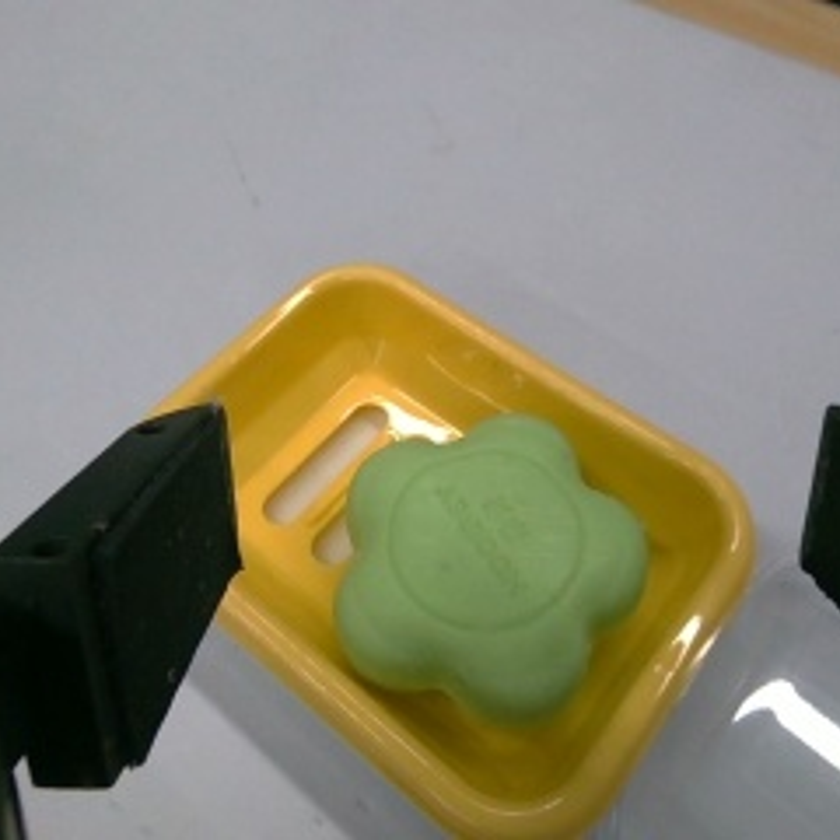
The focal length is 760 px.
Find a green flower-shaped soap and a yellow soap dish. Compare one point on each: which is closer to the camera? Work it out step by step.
Green flower-shaped soap: at (491, 565), depth: about 14.7 cm
Yellow soap dish: at (694, 526), depth: about 17.1 cm
Compare the depths: 14.7 < 17.1
Closer: green flower-shaped soap
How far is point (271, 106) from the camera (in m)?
0.298
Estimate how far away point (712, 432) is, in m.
0.214
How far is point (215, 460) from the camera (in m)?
0.090
